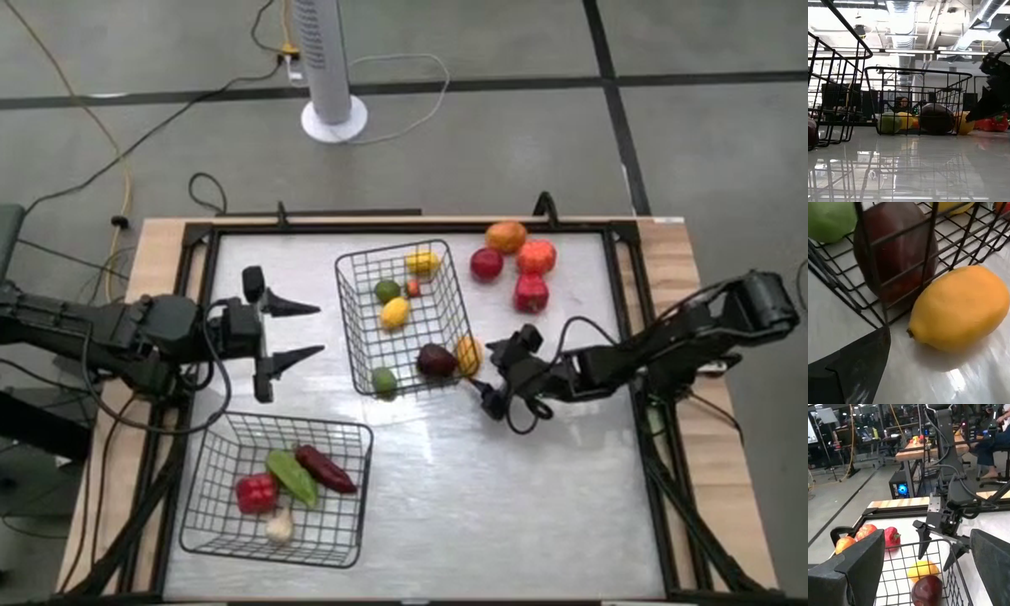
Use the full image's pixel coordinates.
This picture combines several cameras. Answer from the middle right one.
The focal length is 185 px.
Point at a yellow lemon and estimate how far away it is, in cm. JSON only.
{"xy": [960, 308], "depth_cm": 11.3}
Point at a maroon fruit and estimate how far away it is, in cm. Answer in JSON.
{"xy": [892, 252], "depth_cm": 11.5}
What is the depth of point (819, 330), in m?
0.157
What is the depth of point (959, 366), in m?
0.139
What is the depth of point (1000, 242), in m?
0.225
